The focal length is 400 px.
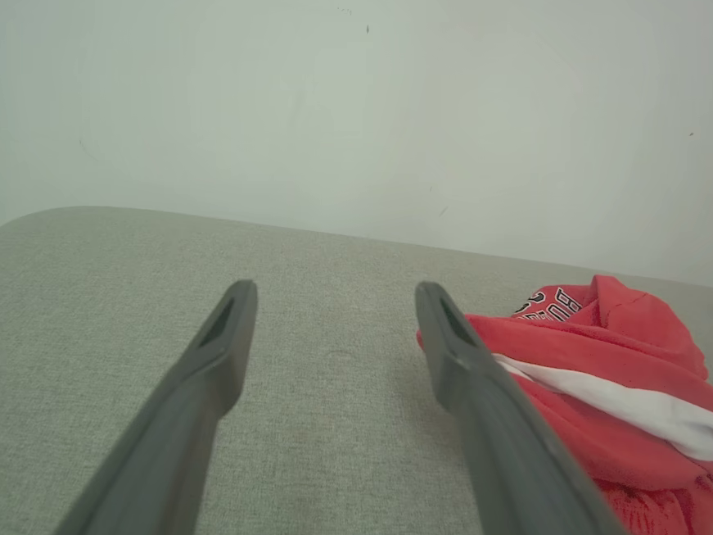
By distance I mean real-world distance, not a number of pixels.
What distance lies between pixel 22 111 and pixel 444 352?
735mm

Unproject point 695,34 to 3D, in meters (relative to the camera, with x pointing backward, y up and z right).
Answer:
(-0.624, 0.355, 0.517)

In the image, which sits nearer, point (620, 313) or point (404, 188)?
point (620, 313)

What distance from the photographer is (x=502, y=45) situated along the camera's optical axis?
1.960ft

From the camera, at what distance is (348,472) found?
8.43 inches

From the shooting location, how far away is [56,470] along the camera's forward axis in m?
0.178

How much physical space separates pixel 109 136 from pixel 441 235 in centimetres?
56.9

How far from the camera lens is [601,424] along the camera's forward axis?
0.221 meters

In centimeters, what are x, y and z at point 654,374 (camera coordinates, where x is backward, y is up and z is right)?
(-23.9, -6.3, 17.5)

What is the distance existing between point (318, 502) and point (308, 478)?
1.3 centimetres

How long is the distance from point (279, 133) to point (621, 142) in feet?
1.846

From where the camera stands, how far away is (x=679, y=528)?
196 mm

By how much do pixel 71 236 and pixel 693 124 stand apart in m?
0.929

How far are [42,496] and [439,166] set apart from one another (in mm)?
637

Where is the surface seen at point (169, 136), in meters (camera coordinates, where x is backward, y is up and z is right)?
(-0.588, 0.203, -0.286)

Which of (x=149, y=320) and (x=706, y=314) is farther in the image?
(x=706, y=314)

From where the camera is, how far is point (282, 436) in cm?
22.3

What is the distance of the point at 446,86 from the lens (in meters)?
0.612

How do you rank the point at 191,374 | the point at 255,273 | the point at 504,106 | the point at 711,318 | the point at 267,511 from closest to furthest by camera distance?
1. the point at 191,374
2. the point at 267,511
3. the point at 255,273
4. the point at 711,318
5. the point at 504,106

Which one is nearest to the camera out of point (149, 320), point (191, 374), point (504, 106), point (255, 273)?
point (191, 374)

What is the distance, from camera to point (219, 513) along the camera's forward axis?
0.599ft

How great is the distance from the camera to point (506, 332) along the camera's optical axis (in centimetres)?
24.0

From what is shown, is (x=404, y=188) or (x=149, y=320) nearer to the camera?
(x=149, y=320)
